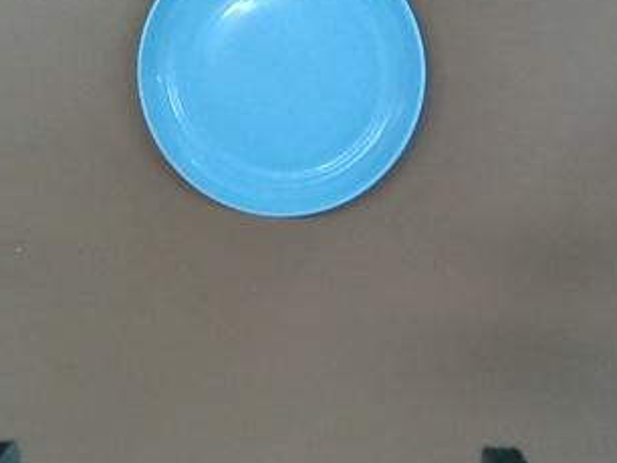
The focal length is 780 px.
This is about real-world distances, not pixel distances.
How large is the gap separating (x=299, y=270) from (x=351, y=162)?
0.094m

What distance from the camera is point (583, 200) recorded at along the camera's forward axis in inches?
22.45

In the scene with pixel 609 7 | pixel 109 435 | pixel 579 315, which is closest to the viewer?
pixel 609 7

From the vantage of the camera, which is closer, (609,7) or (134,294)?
(609,7)

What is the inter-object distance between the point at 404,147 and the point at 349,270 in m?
0.101

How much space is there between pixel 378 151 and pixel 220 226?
0.429 ft

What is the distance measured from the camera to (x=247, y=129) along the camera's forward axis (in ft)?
1.839

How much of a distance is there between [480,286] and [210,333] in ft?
0.685

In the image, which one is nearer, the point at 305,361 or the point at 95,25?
the point at 95,25

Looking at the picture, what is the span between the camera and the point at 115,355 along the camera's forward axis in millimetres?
616

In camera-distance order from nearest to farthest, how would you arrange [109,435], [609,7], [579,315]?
[609,7] → [579,315] → [109,435]

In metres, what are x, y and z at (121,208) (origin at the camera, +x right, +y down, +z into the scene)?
(-0.140, -0.018, 0.586)

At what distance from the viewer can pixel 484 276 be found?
0.588 m

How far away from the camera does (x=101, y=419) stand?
0.629 m

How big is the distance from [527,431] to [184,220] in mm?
312

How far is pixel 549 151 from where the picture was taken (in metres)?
0.563

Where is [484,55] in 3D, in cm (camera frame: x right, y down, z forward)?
(12.5, -12.6, 54.8)

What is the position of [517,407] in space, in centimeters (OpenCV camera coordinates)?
(16.2, 13.6, 61.2)

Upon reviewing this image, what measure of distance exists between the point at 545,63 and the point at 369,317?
22.7 centimetres

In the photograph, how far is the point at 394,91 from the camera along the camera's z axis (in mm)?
545

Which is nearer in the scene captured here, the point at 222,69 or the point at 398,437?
the point at 222,69

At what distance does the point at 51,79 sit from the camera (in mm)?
564

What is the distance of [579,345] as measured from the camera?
59.8 cm
